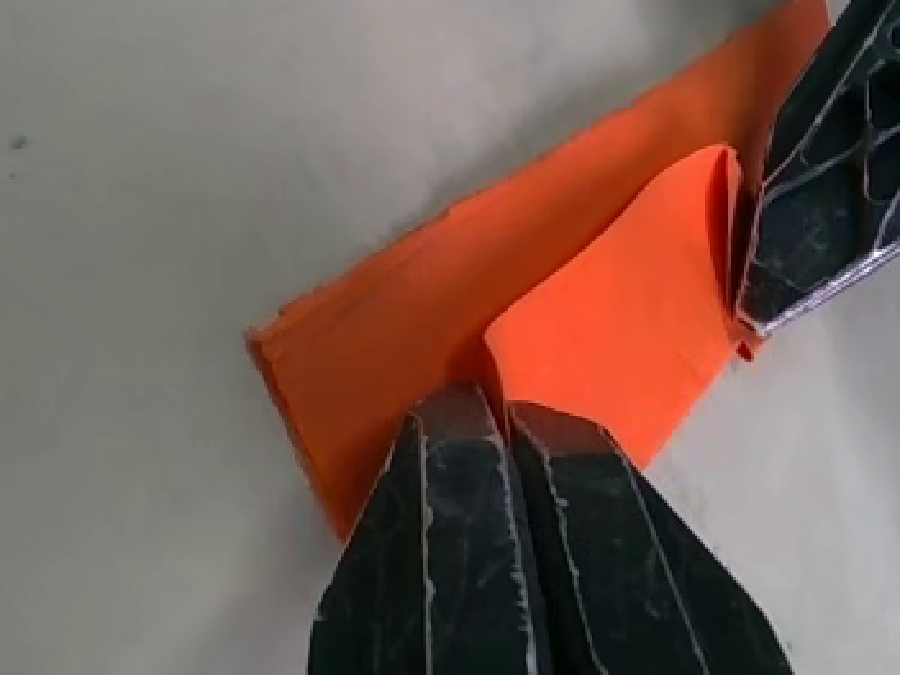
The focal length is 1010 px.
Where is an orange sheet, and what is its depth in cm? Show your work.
Location: (588, 281)
Endpoints: (523, 171), (676, 423)
Size in the image = sqrt((676 - 523)**2 + (423 - 171)**2) = 295 px
True size ~ 3.9 cm
Distance from the camera = focal length * true size / size in the image = 1010 * 3.9 / 295 = 13.4 cm
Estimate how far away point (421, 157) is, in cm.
11.8
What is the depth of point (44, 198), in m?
0.086
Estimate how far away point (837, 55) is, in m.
0.148
